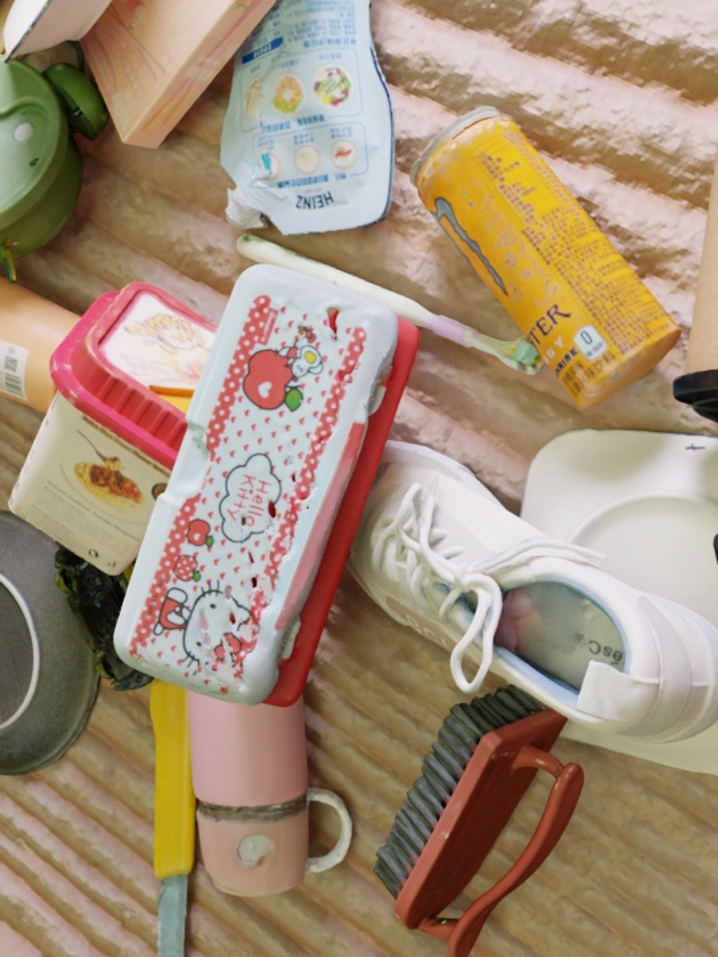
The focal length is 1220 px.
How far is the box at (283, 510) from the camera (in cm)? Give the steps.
Edges: (333, 284), (196, 692)
Actual size parallel to the image plane: about 20.7 cm
Size in pixels = sqrt((333 - 196)^2 + (692 - 284)^2) = 430 px
Distance = focal length * actual size / size in pixels = 1220 * 20.7 / 430 = 58.7 cm
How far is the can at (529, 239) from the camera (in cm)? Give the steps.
Edges: (445, 127), (639, 379)
Actual size parallel to the image plane: about 15.3 cm
Size in pixels = sqrt((639 - 445)^2 + (379 - 127)^2) = 318 px
Distance = focal length * actual size / size in pixels = 1220 * 15.3 / 318 = 58.7 cm
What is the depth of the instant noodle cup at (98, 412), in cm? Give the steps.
Edges: (151, 285), (70, 551)
Actual size parallel to the image plane: about 15.4 cm
Size in pixels = sqrt((151 - 70)^2 + (551 - 285)^2) = 278 px
Distance = focal length * actual size / size in pixels = 1220 * 15.4 / 278 = 67.6 cm
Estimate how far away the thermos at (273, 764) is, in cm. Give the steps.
Edges: (197, 694), (264, 897)
Actual size parallel to the image plane: about 11.9 cm
Size in pixels = sqrt((264 - 197)^2 + (897 - 694)^2) = 214 px
Distance = focal length * actual size / size in pixels = 1220 * 11.9 / 214 = 67.8 cm
